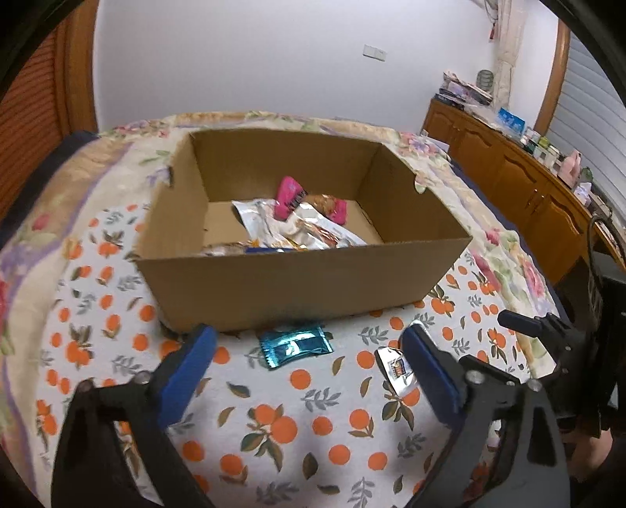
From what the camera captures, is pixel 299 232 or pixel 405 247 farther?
pixel 299 232

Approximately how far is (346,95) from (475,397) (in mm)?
1845

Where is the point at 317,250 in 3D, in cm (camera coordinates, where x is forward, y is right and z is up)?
(16.0, 0.5, 0.6)

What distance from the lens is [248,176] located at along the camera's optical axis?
35.1cm

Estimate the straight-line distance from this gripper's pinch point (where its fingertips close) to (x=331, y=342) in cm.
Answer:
13.3

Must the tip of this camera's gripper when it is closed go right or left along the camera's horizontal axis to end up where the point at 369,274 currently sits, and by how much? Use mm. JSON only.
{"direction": "right", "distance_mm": 51}

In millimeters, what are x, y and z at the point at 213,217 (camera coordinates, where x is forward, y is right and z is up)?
(342, -148, 64)

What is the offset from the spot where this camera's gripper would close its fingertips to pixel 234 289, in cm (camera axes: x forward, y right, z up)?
(4.3, -5.7, 1.2)

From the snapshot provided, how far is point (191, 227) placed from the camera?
0.864 feet

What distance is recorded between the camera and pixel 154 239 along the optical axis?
0.158 meters

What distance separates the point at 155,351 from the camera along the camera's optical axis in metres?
0.198

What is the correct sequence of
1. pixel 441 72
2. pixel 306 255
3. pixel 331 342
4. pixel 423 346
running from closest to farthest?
pixel 423 346 → pixel 306 255 → pixel 331 342 → pixel 441 72

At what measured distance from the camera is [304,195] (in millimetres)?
369

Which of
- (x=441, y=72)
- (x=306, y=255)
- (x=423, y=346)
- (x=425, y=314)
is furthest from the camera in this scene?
(x=441, y=72)

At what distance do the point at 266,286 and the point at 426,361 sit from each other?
127 mm

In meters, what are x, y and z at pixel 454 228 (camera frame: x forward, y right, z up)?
(0.239, 0.165, 0.036)

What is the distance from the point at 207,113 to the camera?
0.712 m

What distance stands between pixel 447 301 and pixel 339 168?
275 mm

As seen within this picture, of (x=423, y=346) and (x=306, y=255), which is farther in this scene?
(x=306, y=255)

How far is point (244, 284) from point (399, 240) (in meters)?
0.250

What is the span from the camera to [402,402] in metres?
0.210

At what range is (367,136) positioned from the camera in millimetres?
826

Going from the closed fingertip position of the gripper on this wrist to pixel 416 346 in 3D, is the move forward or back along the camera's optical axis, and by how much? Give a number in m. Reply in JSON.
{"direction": "back", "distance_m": 0.035}

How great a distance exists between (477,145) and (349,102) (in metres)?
0.953

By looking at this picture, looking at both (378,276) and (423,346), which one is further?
(378,276)

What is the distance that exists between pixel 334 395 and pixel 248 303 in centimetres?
12.3

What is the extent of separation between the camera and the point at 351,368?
0.232m
